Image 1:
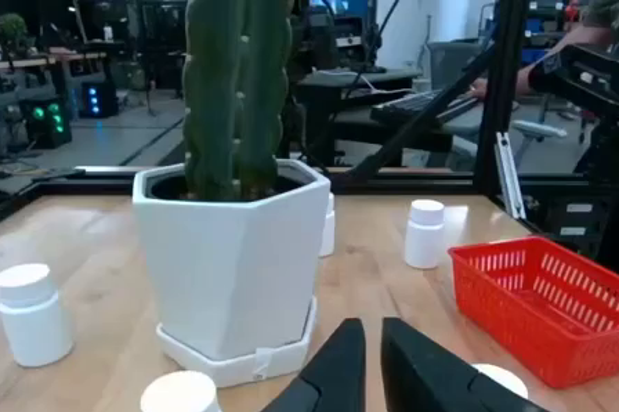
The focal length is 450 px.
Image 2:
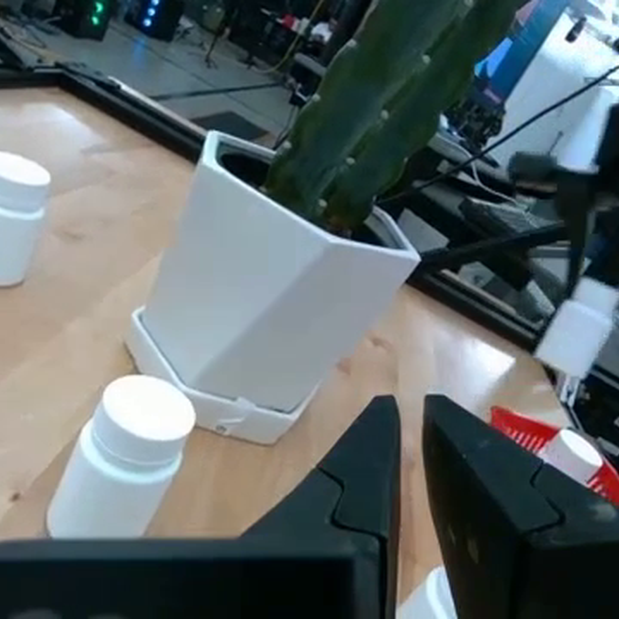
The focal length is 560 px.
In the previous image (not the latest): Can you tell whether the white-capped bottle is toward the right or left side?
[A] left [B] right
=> [B] right
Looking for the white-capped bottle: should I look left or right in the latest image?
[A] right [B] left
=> [B] left
